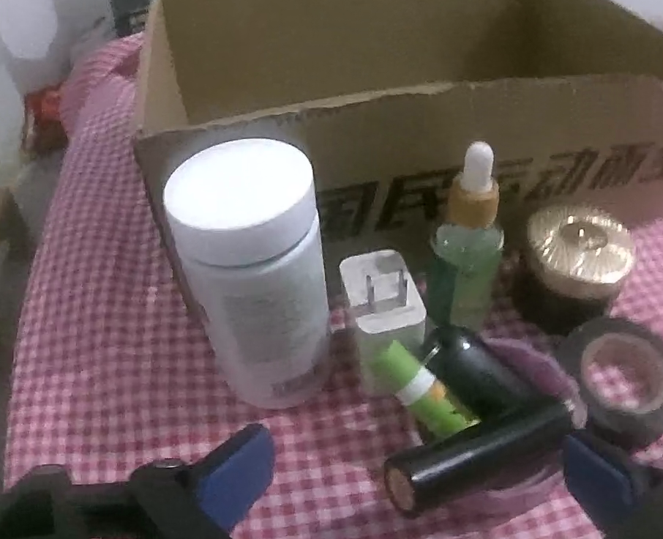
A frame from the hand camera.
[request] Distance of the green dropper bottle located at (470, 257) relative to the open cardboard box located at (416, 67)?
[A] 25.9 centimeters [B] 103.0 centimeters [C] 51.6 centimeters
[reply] A
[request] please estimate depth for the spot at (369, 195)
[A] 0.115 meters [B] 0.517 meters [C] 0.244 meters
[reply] C
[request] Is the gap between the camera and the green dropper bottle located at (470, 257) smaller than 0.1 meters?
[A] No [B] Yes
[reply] A
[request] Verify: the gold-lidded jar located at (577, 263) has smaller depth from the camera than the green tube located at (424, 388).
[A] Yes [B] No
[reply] B
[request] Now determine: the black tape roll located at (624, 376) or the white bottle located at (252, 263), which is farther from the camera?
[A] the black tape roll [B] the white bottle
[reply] A
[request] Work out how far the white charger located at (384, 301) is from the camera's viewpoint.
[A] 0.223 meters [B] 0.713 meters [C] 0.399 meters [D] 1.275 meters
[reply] A
